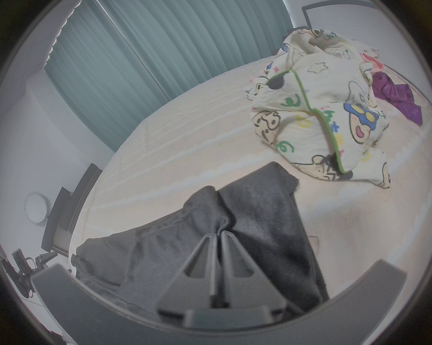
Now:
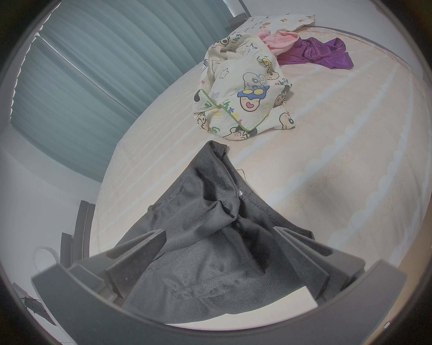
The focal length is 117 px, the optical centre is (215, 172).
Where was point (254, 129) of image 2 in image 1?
[350, 171]
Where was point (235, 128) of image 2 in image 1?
[321, 157]
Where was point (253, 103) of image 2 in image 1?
[364, 131]
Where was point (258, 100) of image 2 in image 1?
[368, 129]
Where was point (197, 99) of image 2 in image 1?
[276, 85]
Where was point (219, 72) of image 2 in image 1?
[305, 65]
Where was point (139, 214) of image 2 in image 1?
[131, 220]
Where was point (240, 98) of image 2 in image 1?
[350, 114]
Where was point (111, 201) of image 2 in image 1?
[112, 180]
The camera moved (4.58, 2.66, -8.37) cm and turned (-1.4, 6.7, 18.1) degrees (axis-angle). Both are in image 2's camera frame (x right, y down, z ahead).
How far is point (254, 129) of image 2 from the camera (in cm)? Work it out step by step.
In image 1: (350, 171)
Lens distortion: too large to triangulate
Depth by eye ≈ 16.3 cm
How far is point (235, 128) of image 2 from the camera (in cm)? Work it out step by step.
In image 1: (321, 157)
Lens distortion: too large to triangulate
Depth by eye ≈ 17.4 cm
